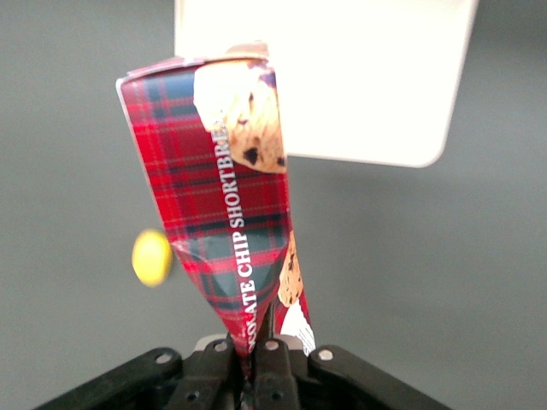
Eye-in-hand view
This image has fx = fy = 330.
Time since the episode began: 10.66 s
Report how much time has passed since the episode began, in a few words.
10.66 s
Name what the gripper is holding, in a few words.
a tartan shortbread packet
The spot at column 227, row 213 from the spot at column 342, row 77, distance? I need it in cm.
Around 41.1cm
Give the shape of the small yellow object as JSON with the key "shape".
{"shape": "oval"}
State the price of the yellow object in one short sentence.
I can't tell its price from the photo.
Calculate the distance from the spot at pixel column 296, row 346 to the spot at pixel column 449, row 114. I need it in cm.
Around 45.3cm
Tell me how far into the scene the spot at pixel column 26, row 134 sits, measured from the camera. I need it in cm.
Around 48.7cm
